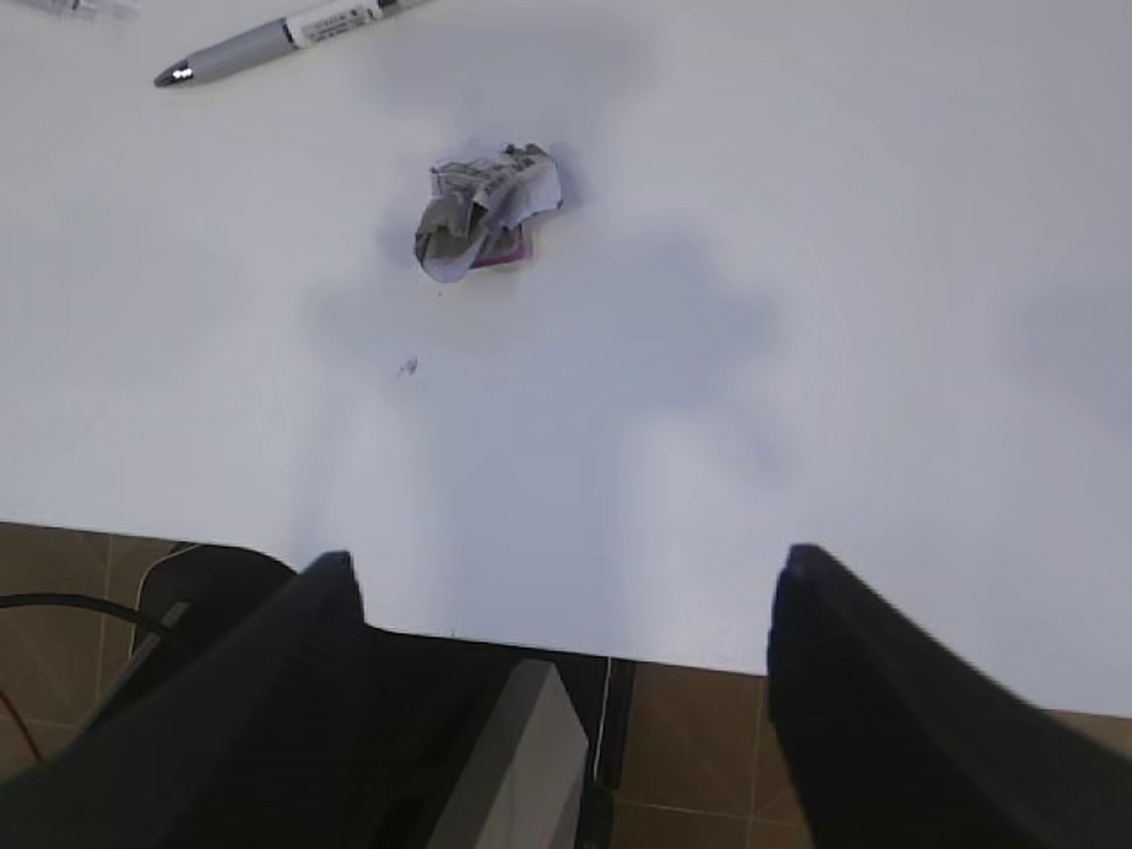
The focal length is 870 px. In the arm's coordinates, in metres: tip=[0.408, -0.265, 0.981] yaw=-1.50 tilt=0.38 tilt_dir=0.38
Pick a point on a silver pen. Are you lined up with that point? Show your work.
Silver pen: at (276, 39)
Going straight down, the gripper lands at: (615, 423)
Gap right in the image ≈ -0.124 m
Gap up in the image ≈ 0.140 m
Image right, in the arm's axes = (cos(yaw), sin(yaw)) = (cos(-1.50), sin(-1.50)) = (0.071, -0.997)
Image up, in the arm's axes = (-sin(yaw), cos(yaw)) = (0.997, 0.071)
Move = gap right · image right + gap up · image up = -0.124 · (0.071, -0.997) + 0.140 · (0.997, 0.071) = (0.131, 0.134) m
Target = tip + move = (0.408, -0.265) + (0.131, 0.134) = (0.539, -0.131) m
Distance to move = √(0.131² + 0.134²) = 0.187 m
Lined up (within 0.02 m)? 0.187 ≥ 0.02, so no
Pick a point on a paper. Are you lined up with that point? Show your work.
Paper: at (485, 195)
Going straight down, the gripper lands at: (615, 423)
Gap right in the image ≈ -0.043 m
Gap up in the image ≈ 0.079 m
Image right, in the arm's axes = (cos(yaw), sin(yaw)) = (cos(-1.50), sin(-1.50)) = (0.071, -0.997)
Image up, in the arm's axes = (-sin(yaw), cos(yaw)) = (0.997, 0.071)
Move = gap right · image right + gap up · image up = -0.043 · (0.071, -0.997) + 0.079 · (0.997, 0.071) = (0.076, 0.048) m
Target = tip + move = (0.408, -0.265) + (0.076, 0.048) = (0.484, -0.217) m
Distance to move = √(0.076² + 0.048²) = 0.090 m
Lined up (within 0.02 m)? 0.090 ≥ 0.02, so no
